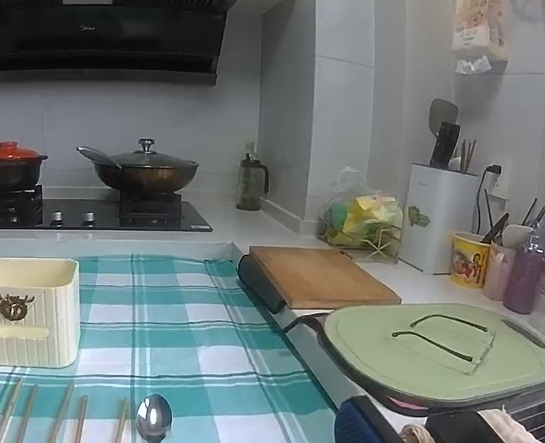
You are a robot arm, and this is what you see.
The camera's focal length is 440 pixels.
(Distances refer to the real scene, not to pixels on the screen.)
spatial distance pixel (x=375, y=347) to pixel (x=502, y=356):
211 mm.
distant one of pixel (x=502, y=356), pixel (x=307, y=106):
Pixel (x=307, y=106).
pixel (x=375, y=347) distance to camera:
563 mm.
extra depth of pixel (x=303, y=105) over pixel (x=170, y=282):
320 mm.
